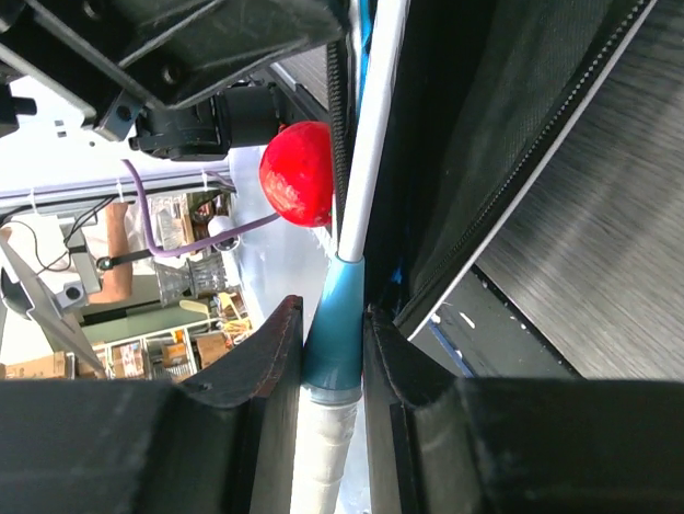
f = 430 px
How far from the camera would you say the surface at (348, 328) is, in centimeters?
12.7 cm
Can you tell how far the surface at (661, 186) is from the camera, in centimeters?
14.4 cm
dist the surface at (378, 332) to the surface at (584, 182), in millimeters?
118 mm
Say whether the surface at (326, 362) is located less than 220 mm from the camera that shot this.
yes
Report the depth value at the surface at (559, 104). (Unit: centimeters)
14.8 cm
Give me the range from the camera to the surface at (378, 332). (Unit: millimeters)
107 mm
